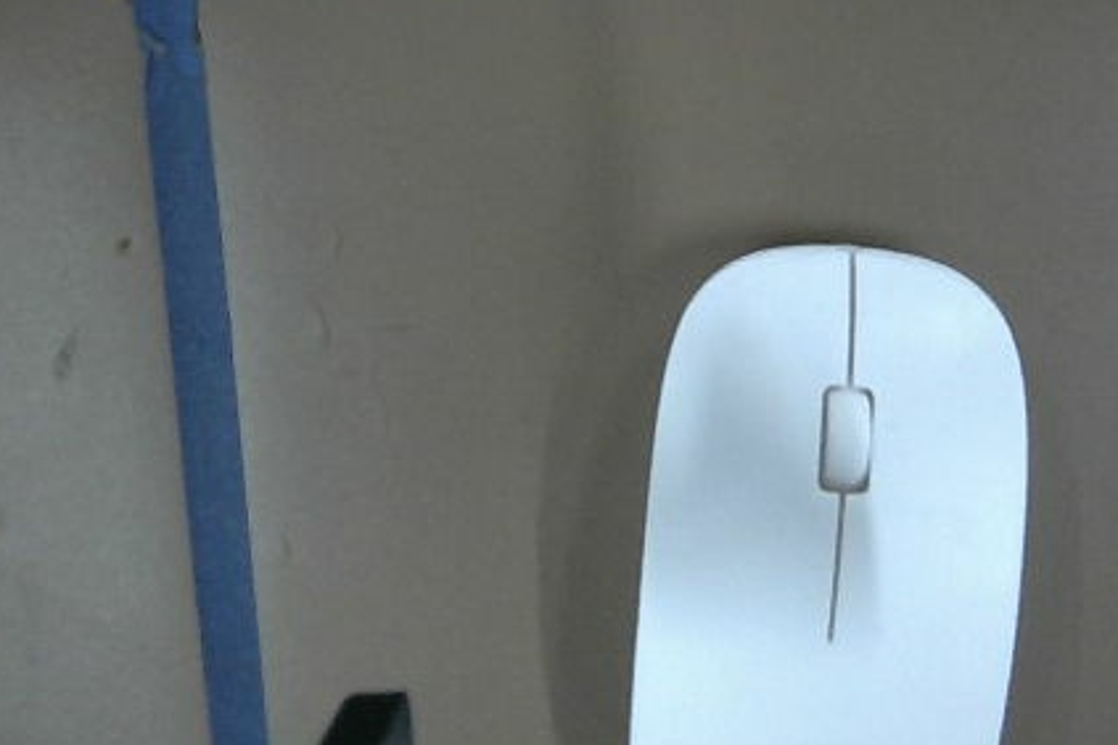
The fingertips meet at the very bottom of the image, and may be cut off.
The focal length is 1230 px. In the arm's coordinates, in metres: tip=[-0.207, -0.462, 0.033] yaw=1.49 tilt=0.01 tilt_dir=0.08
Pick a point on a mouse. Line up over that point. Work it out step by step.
Mouse: at (836, 482)
Where the gripper would land: (764, 624)
Gap right in the image ≈ 0.011 m
Gap up in the image ≈ 0.022 m
Image right, in the arm's axes = (cos(yaw), sin(yaw)) = (cos(1.49), sin(1.49)) = (0.081, 0.997)
Image up, in the arm's axes = (-sin(yaw), cos(yaw)) = (-0.997, 0.081)
Move = gap right × image right + gap up × image up = 0.011 × (0.081, 0.997) + 0.022 × (-0.997, 0.081) = (-0.021, 0.013) m
Goal = tip + move = (-0.207, -0.462) + (-0.021, 0.013) = (-0.228, -0.449) m
Length of the move = √((-0.021)² + 0.013²) = 0.025 m
Lined up already (within 0.02 m)? 0.025 ≥ 0.02, so no
